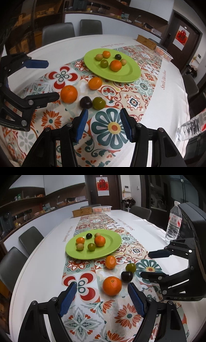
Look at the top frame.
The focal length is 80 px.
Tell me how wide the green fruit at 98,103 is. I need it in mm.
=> ~29 mm
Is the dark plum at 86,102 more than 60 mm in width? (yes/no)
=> no
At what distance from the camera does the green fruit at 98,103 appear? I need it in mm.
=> ~159 mm
